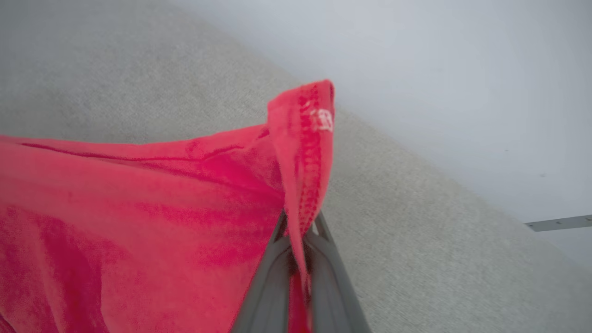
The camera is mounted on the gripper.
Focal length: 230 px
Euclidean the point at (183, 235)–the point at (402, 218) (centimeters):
21.3
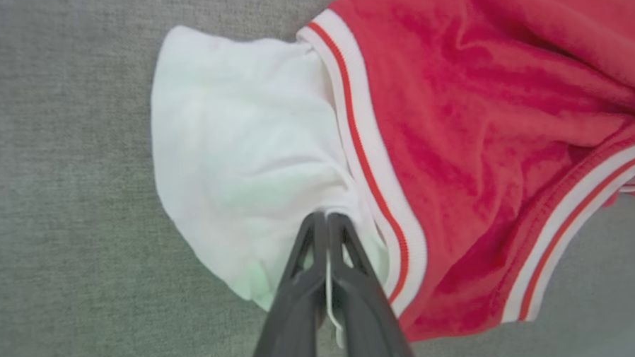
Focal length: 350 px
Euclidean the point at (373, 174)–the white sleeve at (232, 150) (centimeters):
5.2
